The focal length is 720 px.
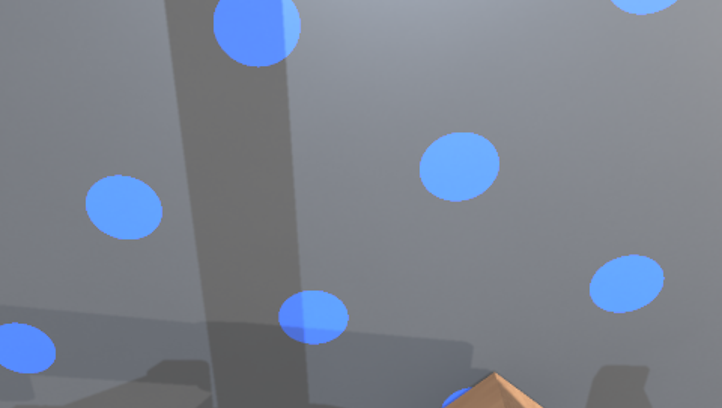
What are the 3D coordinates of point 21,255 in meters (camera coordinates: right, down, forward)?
(-0.061, 0.009, 0.126)

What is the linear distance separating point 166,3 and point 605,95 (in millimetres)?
69

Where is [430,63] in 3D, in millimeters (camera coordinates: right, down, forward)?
(11, -22, 110)

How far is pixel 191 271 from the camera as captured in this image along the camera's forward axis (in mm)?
130

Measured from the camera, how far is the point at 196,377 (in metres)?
0.144

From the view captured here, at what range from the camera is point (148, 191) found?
12.0 centimetres

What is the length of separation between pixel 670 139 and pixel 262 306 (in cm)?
7.6

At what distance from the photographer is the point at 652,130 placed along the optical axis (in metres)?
0.119

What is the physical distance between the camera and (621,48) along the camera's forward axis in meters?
0.111

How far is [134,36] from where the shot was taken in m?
0.106

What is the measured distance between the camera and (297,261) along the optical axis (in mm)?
129

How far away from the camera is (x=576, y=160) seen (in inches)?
4.76

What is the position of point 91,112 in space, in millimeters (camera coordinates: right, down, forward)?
(-43, -15, 112)

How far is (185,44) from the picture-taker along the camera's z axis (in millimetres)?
107
